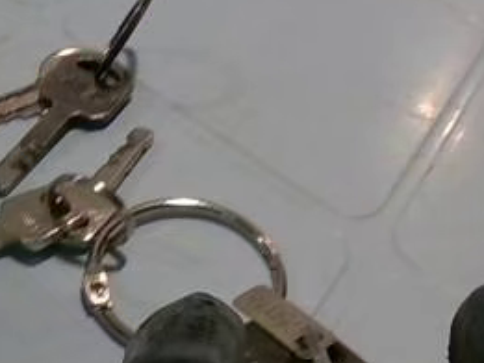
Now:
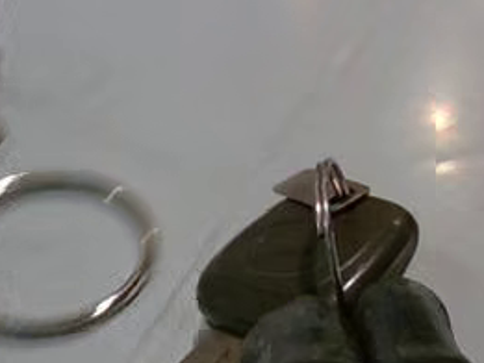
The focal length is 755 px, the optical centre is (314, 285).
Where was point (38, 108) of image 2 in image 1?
[178, 120]
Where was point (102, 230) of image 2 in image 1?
[246, 256]
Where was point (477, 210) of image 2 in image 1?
out of view
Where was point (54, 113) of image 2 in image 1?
[194, 129]
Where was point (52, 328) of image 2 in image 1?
hidden
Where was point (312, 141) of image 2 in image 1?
[424, 195]
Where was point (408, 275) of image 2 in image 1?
out of view
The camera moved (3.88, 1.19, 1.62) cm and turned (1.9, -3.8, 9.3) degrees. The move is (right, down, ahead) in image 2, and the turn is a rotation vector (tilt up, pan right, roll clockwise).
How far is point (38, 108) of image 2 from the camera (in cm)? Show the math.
Same point in image 1: (178, 120)
Lens distortion: small
Corrected for the turn = (178, 120) rotated by (-1.9, 3.8, -9.3) degrees = (207, 167)
Disparity in x = 207 − 38 = 169 px
Pixels from centre = 207 − 314 = -107 px
Depth = (focal length × move right − pixels from centre × move ahead) ÷ disparity = (755 × 3.88 − (-107) × 1.62) ÷ 169 = (2929.4 − (-173.34)) ÷ 169 = 3102.74 ÷ 169 = 18.4 cm
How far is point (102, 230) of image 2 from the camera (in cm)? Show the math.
Same point in image 1: (246, 256)
Lens distortion: small
Corrected for the turn = (246, 256) rotated by (-1.9, 3.8, -9.3) degrees = (294, 288)
Disparity in x = 294 − 102 = 192 px
Pixels from centre = 294 − 314 = -20 px
Depth = (focal length × move right − pixels from centre × move ahead) ÷ disparity = (755 × 3.88 − (-20) × 1.62) ÷ 192 = (2929.4 − (-32.4)) ÷ 192 = 2961.8 ÷ 192 = 15.4 cm
